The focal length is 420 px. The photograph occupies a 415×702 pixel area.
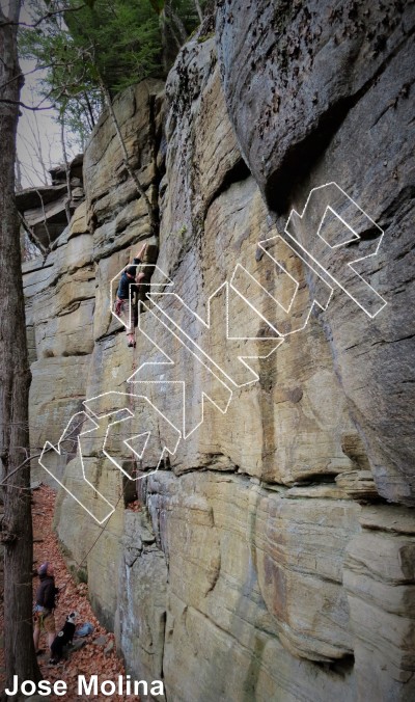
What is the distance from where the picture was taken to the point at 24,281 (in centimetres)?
1792

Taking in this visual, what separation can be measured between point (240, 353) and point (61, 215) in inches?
615

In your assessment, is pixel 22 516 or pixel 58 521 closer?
pixel 22 516

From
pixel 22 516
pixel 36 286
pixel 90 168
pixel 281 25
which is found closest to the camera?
pixel 281 25

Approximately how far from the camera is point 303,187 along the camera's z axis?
10.9 feet

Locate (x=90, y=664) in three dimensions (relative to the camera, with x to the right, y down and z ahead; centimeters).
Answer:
(-211, 566, 757)

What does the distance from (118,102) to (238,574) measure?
1184cm

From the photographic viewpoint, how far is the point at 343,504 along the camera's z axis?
378 centimetres

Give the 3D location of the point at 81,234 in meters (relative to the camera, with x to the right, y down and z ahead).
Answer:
(-4.45, -4.12, 14.75)

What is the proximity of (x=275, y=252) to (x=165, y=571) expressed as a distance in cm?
554

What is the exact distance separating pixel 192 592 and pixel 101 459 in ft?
16.3

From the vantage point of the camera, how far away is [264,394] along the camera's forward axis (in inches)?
191

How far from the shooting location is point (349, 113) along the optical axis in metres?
2.72

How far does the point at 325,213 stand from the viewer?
3113 millimetres

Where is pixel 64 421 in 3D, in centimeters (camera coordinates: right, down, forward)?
(-470, 231, 1378)

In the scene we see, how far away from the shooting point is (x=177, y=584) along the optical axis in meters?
6.48

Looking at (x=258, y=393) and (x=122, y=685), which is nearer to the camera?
(x=258, y=393)

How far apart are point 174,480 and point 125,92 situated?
10241mm

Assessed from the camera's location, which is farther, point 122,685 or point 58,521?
point 58,521

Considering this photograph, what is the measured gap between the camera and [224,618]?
514cm

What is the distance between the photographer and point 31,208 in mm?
18797

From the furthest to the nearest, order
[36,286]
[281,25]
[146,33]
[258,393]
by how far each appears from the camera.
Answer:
[36,286] → [146,33] → [258,393] → [281,25]

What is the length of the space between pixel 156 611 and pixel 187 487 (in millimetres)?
2075
